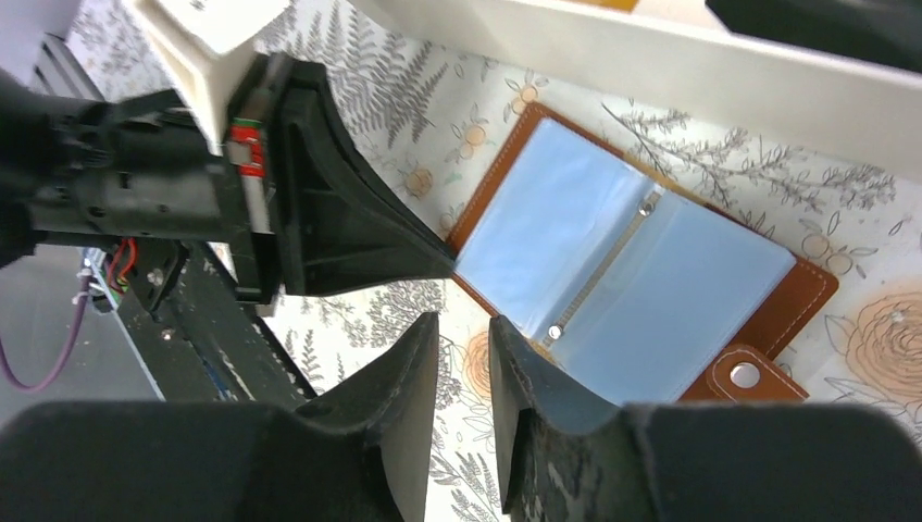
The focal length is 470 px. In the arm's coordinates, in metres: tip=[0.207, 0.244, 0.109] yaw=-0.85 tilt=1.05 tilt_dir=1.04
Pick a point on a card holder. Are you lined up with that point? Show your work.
Card holder: pixel (805, 288)
Going straight down, the gripper lands at: (553, 319)
Offset right in the image: about 0.101 m
Offset up in the image: about 0.012 m
Image right, in the arm's axes = (cos(yaw), sin(yaw)) = (cos(-0.85), sin(-0.85)) = (0.660, -0.751)
Image up, in the arm's axes = (-sin(yaw), cos(yaw)) = (0.751, 0.660)
Move = offset right * image right + offset up * image up = 0.101 * (0.660, -0.751) + 0.012 * (0.751, 0.660) = (0.076, -0.068) m
Target = tip + move = (0.207, 0.244) + (0.076, -0.068) = (0.283, 0.176) m
Distance to move = sqrt(0.076^2 + (-0.068)^2) = 0.102 m
Lined up (within 0.02 m)? 0.102 >= 0.02, so no
